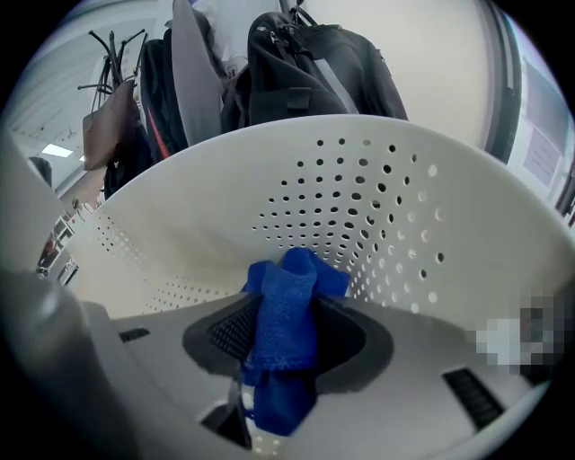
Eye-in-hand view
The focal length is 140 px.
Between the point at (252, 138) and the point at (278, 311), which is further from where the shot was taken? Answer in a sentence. Between the point at (278, 311) and the point at (252, 138), the more distant from the lens is the point at (278, 311).
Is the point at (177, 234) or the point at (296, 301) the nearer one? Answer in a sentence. Of the point at (177, 234) and the point at (296, 301), nearest the camera position is the point at (296, 301).
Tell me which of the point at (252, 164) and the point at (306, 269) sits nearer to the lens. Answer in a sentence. In the depth comparison of the point at (252, 164) and the point at (306, 269), the closer one is the point at (252, 164).
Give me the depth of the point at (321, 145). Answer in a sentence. From where the picture was taken, the point at (321, 145) is about 0.063 metres away.
